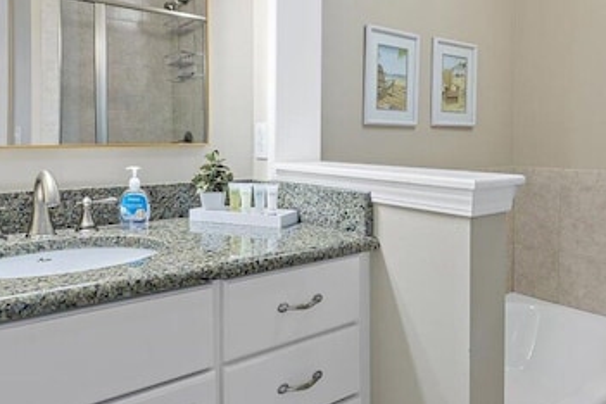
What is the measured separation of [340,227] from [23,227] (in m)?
0.87

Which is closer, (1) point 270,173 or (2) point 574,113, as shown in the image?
(1) point 270,173

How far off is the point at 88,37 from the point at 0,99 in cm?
30

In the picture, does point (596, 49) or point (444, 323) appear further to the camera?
point (596, 49)

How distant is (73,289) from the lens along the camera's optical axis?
915 mm

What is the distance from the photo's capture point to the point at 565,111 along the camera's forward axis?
269 centimetres

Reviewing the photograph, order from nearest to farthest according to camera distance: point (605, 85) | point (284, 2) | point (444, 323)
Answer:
point (444, 323), point (284, 2), point (605, 85)

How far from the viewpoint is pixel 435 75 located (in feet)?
8.18

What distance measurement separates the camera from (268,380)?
122 cm

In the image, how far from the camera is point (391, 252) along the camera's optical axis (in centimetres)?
140

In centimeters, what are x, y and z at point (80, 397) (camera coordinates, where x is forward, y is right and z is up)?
(95, -40, -35)

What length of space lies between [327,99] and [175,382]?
135 centimetres

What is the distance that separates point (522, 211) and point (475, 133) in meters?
0.53

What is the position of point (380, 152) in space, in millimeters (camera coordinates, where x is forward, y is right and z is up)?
(2299, 345, 227)

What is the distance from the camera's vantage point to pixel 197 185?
1639 mm

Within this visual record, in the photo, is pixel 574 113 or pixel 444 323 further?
pixel 574 113

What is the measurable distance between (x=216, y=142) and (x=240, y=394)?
0.89 metres

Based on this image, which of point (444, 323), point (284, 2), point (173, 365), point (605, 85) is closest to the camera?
point (173, 365)

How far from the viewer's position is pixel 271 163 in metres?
1.76

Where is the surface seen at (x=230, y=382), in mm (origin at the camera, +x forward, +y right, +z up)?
(1154, -159, -384)

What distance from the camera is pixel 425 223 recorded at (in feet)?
4.28

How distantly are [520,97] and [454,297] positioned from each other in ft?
6.64

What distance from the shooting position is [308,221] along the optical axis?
62.7 inches
